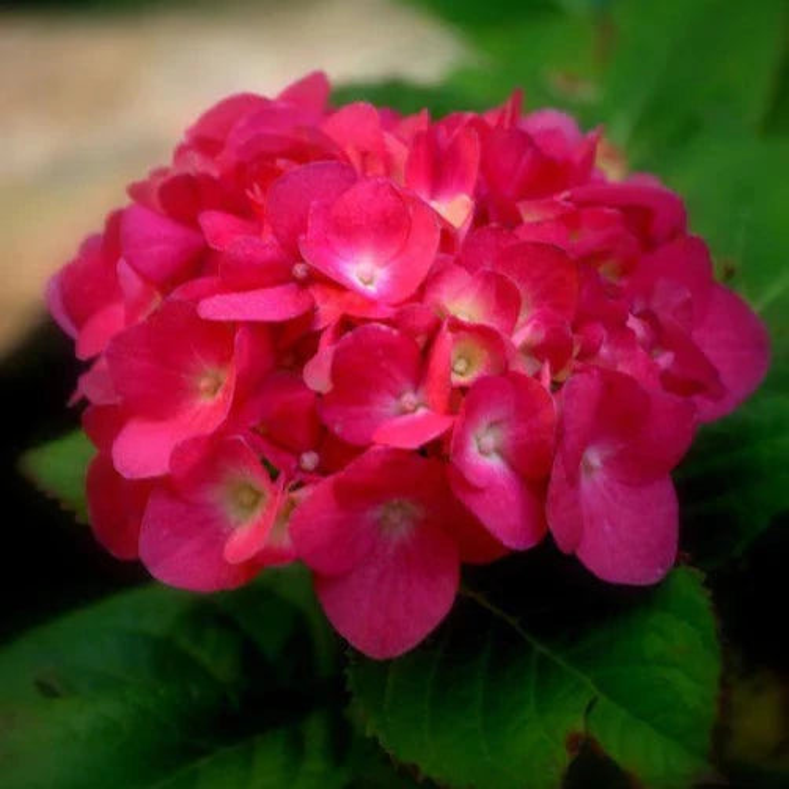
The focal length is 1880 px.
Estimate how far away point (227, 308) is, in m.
0.346
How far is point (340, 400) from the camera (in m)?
0.340
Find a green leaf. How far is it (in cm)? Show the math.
Location: (62, 470)
Endpoints: (51, 442), (84, 521)
Apparent size = √((84 - 51)² + (521 - 442)²) = 86 px
Actual size ≈ 1.9 cm
Depth = focal length × actual size / apparent size = 1880 × 1.9 / 86 = 41.5 cm
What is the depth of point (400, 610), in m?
0.351
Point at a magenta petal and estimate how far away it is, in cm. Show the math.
Location: (393, 593)
Endpoints: (338, 631), (456, 550)
Apparent size = √((456 - 338)² + (631 - 550)²) = 143 px
Actual size ≈ 2.7 cm
Depth = focal length × actual size / apparent size = 1880 × 2.7 / 143 = 35.5 cm
